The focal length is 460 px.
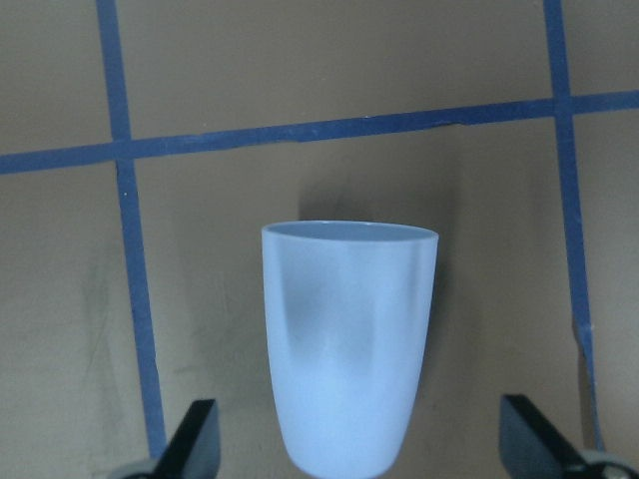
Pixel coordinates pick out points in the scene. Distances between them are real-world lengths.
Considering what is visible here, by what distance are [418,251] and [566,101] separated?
0.432 ft

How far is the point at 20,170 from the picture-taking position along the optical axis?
242mm

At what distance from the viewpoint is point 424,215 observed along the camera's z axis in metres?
0.25

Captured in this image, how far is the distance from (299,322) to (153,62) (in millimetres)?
158

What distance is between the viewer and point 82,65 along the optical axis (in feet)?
0.79

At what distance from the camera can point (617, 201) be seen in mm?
252

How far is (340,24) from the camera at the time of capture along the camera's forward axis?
24.5 cm

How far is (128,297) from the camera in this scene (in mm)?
247

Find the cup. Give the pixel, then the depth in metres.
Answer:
(349, 338), 0.186 metres

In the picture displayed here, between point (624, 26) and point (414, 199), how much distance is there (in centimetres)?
14.7

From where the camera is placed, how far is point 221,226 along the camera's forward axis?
0.25 metres

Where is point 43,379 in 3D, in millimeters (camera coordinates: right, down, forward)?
(-148, 74, 247)

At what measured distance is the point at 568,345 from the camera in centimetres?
25.4

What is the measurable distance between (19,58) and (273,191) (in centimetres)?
14.9

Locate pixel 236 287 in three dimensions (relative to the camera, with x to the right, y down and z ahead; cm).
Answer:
(-4.5, 2.5, 24.8)
